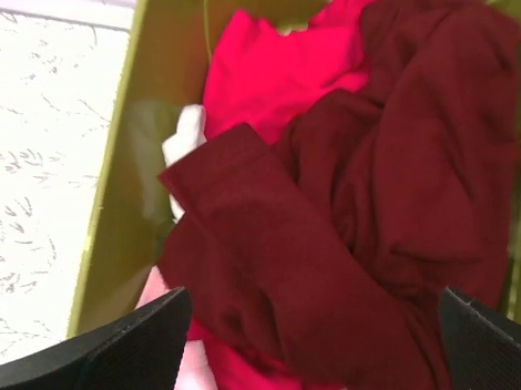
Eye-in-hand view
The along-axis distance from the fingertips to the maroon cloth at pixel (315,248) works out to 6.1 centimeters.
